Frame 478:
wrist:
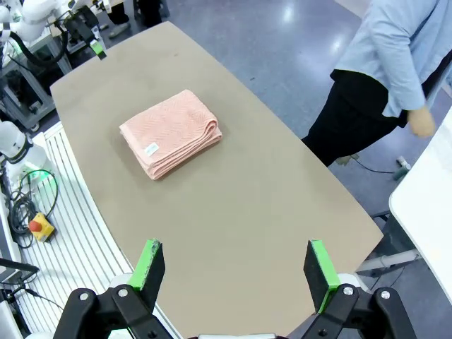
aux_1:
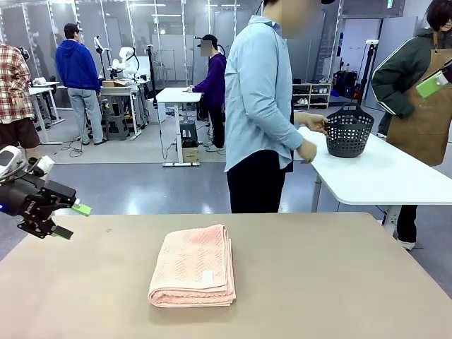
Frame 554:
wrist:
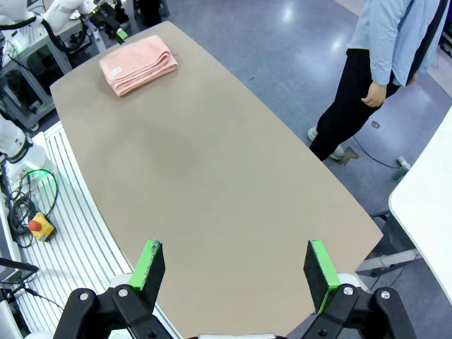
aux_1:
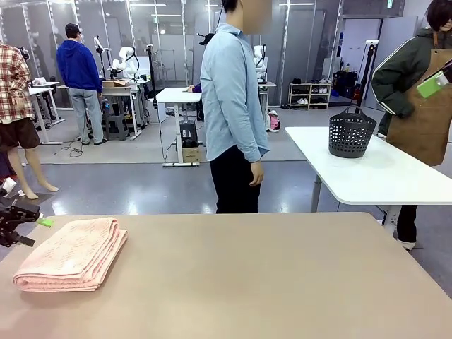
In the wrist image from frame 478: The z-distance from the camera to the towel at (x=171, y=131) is 0.7 metres.
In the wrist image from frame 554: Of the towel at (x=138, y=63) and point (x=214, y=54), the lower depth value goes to the towel at (x=138, y=63).
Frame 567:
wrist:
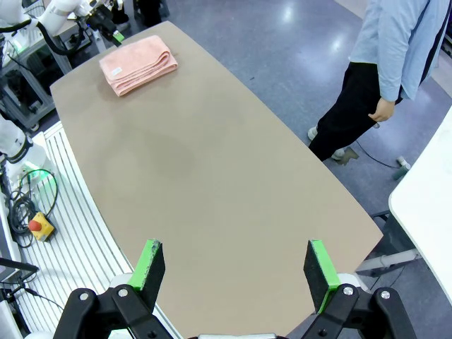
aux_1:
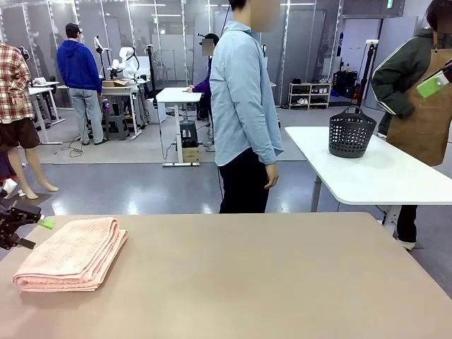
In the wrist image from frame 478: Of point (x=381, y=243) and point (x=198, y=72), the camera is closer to point (x=198, y=72).
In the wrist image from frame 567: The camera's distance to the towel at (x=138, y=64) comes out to 0.8 metres.
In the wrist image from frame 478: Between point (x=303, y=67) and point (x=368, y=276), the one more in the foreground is point (x=368, y=276).
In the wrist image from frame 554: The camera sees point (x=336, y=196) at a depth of 0.7 metres.
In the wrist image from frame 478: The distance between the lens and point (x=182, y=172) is 0.7 metres.
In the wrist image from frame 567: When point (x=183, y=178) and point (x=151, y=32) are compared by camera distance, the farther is point (x=151, y=32).
